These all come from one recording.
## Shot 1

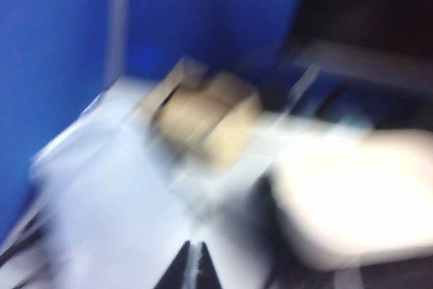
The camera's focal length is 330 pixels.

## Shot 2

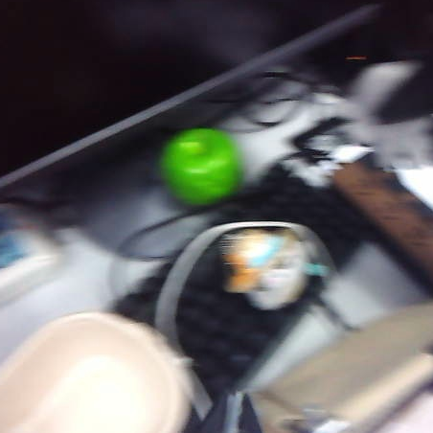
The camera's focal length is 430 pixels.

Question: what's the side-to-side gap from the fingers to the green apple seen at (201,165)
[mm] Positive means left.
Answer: 69

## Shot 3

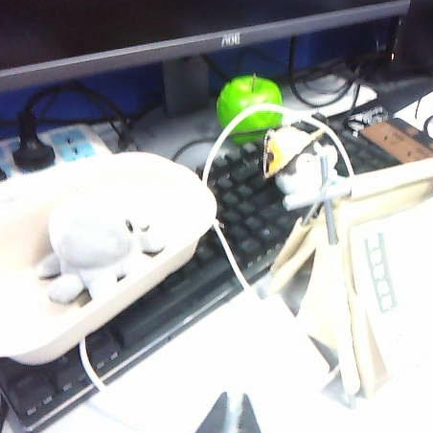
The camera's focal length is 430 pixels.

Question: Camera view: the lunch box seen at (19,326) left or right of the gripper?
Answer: left

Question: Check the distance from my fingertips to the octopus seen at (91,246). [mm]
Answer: 227

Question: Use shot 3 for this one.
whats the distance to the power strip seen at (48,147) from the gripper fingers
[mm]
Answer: 437

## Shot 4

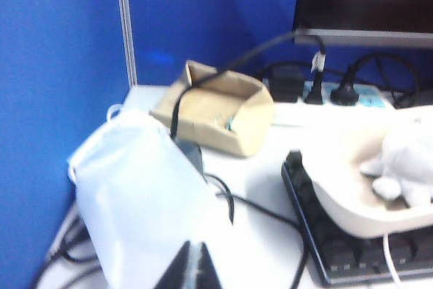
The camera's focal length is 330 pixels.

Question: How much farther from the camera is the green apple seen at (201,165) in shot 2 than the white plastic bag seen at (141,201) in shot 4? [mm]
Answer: 173

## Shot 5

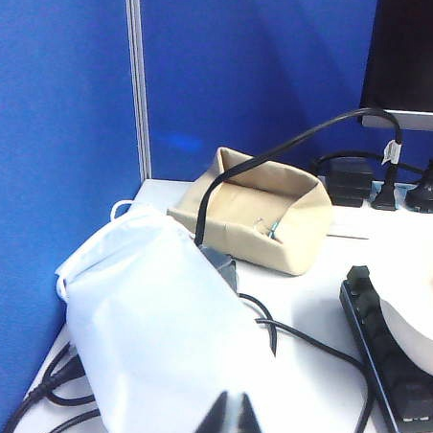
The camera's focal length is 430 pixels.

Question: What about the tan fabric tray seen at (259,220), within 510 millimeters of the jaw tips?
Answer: Yes

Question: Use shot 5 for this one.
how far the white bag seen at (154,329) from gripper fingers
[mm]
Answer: 168

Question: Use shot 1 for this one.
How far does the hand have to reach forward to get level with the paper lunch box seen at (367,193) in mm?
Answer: 168

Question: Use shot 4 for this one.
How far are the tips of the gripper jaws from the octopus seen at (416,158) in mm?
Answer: 237

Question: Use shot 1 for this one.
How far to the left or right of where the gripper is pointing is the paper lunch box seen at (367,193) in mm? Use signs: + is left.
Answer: -135

